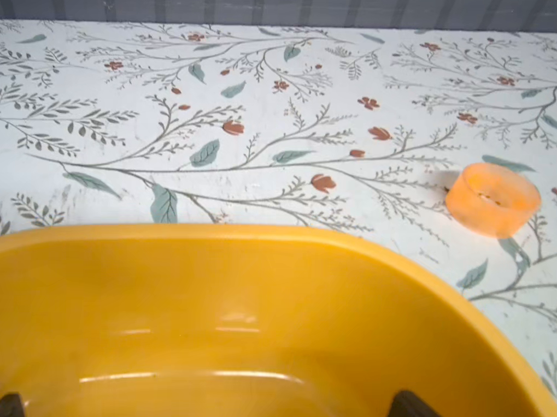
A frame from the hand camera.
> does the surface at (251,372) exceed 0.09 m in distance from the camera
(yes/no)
yes
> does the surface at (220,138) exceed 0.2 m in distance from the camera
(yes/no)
yes
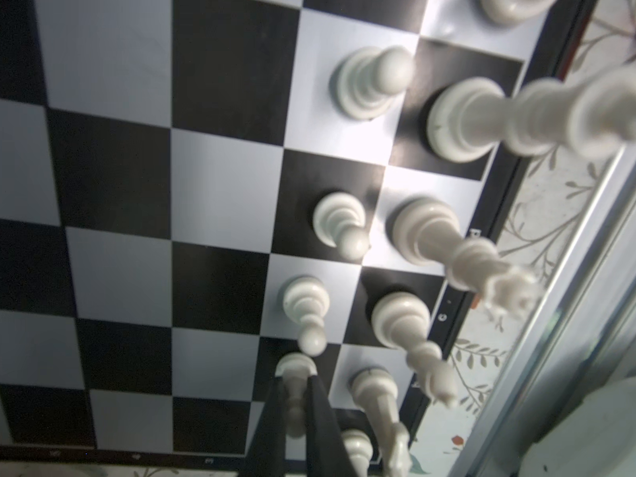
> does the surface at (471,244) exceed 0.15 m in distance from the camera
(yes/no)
no
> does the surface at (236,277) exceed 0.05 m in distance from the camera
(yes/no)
yes
